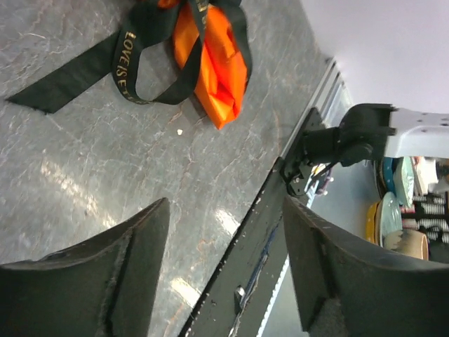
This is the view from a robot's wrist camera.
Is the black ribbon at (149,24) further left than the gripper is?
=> Yes.
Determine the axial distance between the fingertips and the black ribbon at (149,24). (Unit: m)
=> 0.195 meters.
